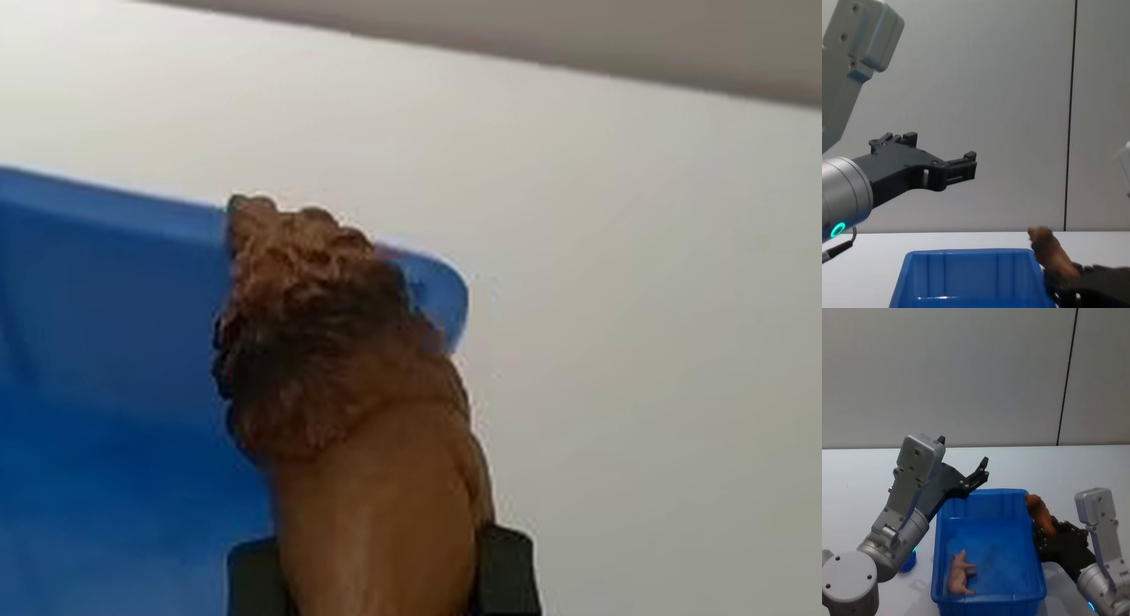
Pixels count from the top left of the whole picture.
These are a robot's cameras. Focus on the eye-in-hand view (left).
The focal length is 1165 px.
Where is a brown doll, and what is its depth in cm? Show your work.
Location: (358, 505)
Opposite edges: (277, 521), (488, 478)
Size in pixels = sqrt((488 - 277)**2 + (521 - 478)**2) = 215 px
Physical size ~ 3.0 cm
Depth = focal length * physical size / size in pixels = 1165 * 3.0 / 215 = 16.3 cm
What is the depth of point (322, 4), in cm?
52.3
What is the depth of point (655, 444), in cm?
32.1
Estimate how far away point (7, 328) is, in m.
0.320
